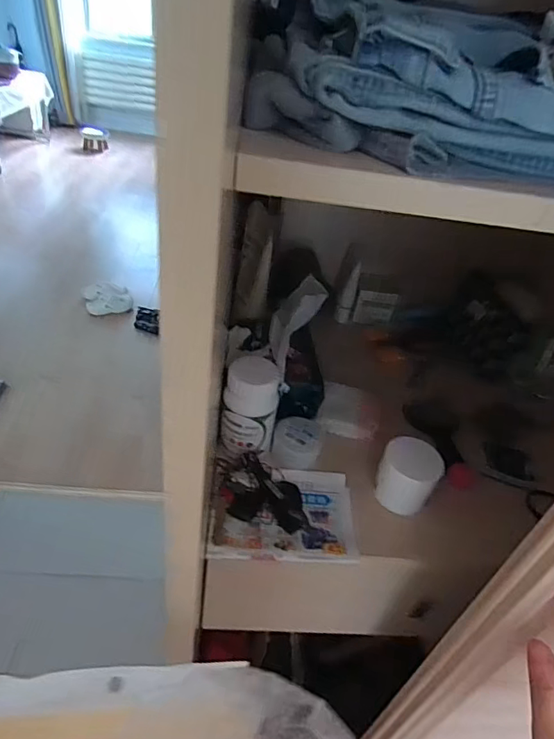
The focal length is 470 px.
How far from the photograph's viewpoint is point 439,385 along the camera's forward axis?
661mm

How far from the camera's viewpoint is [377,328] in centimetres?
75.6

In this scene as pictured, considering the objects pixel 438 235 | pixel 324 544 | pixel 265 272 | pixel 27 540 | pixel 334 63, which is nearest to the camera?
pixel 334 63

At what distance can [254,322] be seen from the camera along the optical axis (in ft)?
2.085

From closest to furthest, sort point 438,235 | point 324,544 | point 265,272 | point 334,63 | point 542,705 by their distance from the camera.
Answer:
point 334,63, point 542,705, point 324,544, point 265,272, point 438,235

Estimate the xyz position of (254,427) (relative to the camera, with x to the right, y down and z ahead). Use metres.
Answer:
(-0.024, 0.060, 0.487)

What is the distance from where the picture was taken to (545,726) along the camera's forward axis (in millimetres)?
289

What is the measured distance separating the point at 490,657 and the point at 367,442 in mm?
244

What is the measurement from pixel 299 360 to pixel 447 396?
0.231 metres

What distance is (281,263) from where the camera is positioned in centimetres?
77.5

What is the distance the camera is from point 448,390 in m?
0.651

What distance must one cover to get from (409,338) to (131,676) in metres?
0.599

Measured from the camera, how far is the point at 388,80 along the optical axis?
243 mm

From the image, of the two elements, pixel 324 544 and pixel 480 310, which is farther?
pixel 480 310

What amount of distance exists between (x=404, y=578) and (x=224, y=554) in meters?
0.225

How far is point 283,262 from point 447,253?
352 millimetres

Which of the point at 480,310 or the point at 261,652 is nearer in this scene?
the point at 480,310

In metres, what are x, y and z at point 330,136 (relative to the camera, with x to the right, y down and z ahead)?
(0.029, -0.125, 0.252)

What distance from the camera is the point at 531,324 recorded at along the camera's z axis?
682 mm

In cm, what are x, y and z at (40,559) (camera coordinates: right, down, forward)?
(-73.5, 59.1, 145.5)

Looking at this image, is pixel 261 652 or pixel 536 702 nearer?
pixel 536 702

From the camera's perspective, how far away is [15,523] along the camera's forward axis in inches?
56.40

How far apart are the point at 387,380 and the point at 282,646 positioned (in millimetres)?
664
